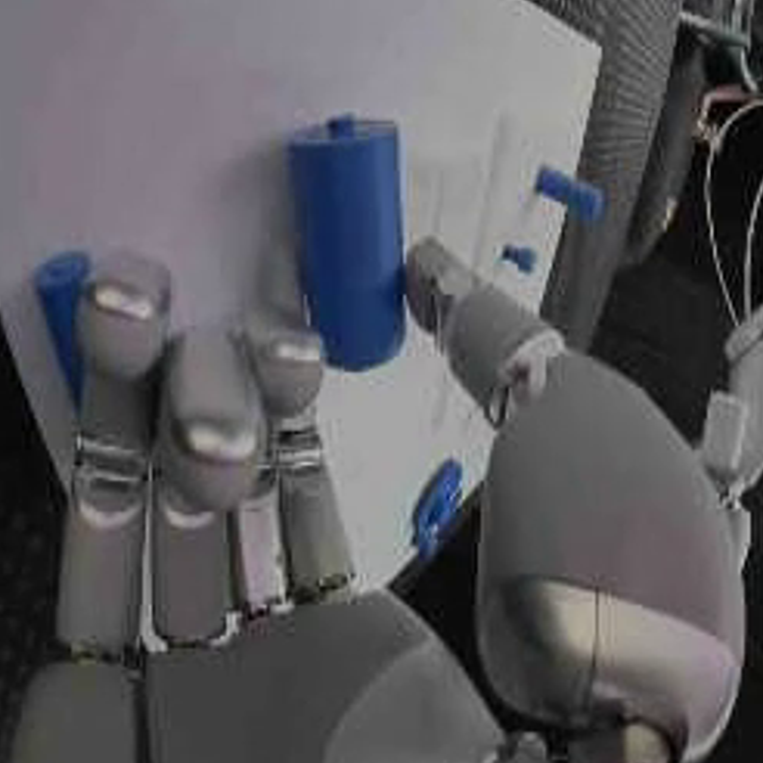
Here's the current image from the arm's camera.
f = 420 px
Do you know how wide the blue cylinder seen at (345,172) is?
around 3.1 centimeters

